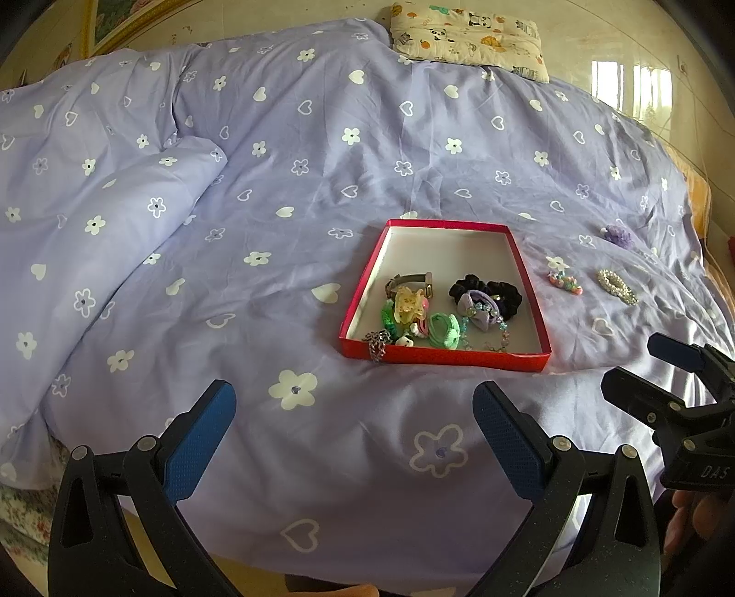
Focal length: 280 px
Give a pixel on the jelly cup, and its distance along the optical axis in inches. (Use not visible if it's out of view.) not visible
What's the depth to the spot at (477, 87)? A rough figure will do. 20 in
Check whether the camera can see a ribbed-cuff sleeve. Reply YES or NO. NO
